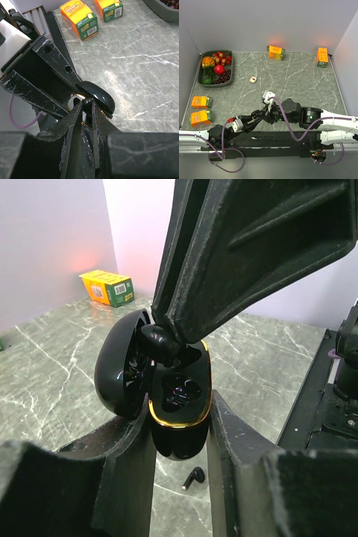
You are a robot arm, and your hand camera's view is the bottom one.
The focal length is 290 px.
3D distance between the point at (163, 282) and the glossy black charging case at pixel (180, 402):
44 millimeters
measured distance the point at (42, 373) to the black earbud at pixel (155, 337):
537 millimeters
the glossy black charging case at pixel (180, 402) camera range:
107 millimeters
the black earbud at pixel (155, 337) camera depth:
108 millimeters
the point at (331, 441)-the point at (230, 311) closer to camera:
The point at (230, 311)
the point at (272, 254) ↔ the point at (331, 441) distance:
355 millimeters
